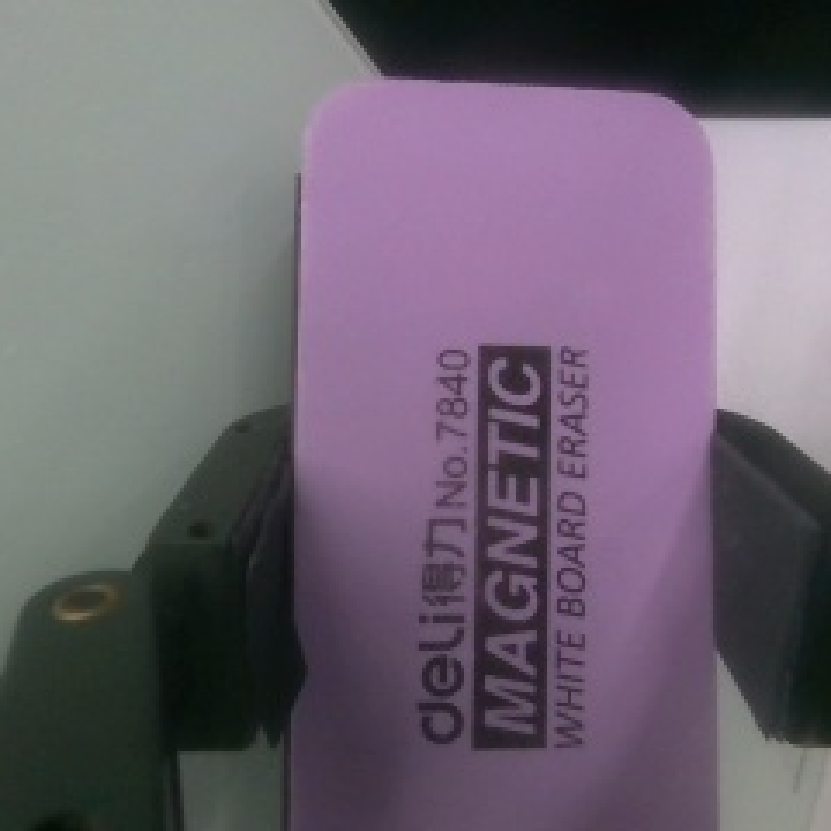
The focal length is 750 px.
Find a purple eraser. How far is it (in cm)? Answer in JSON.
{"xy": [507, 302], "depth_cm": 7.9}
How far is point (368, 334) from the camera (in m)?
0.08
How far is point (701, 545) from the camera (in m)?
0.08
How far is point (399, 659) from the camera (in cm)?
7.9
